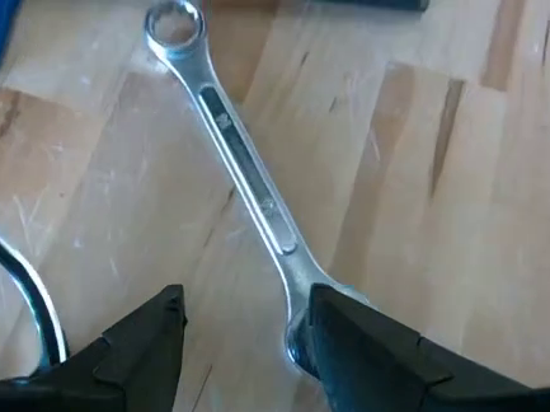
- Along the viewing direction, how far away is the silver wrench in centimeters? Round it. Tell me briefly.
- It's 15 cm away.
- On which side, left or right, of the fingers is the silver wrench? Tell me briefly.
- Going by the photo, left.
